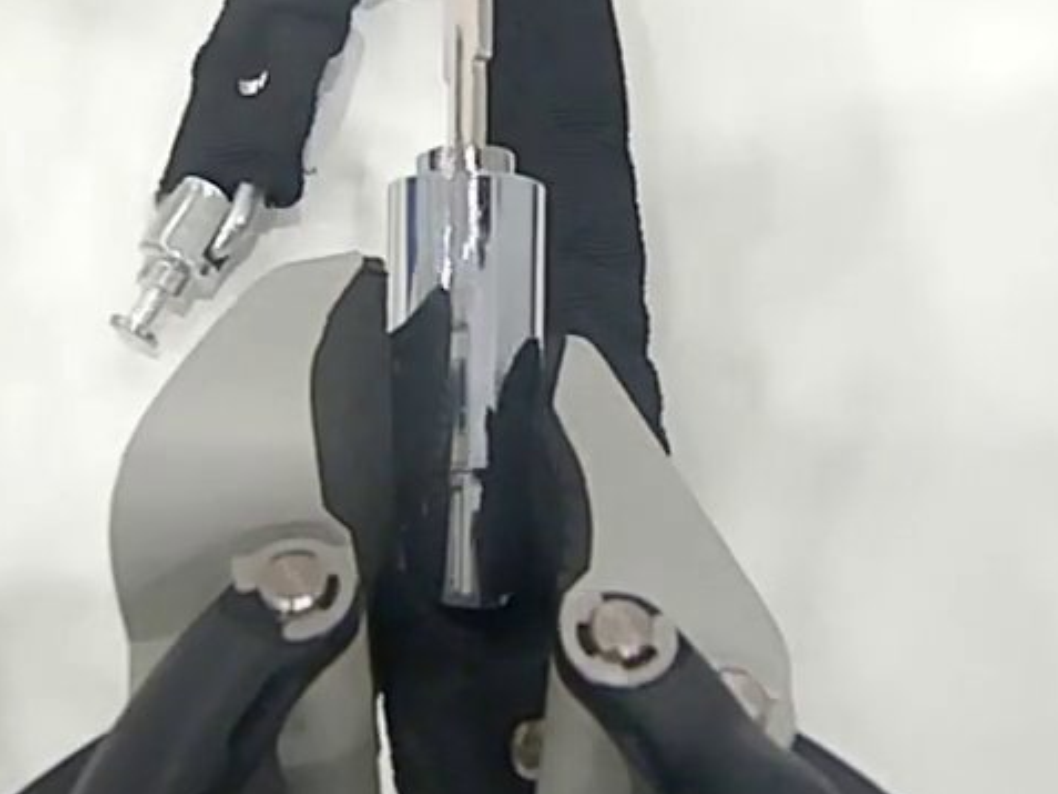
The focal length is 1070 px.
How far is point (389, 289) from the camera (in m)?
0.126
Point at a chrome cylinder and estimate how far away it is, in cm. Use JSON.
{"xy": [458, 218], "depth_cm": 12.2}
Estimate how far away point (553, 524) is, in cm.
10.6
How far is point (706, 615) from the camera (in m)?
0.092
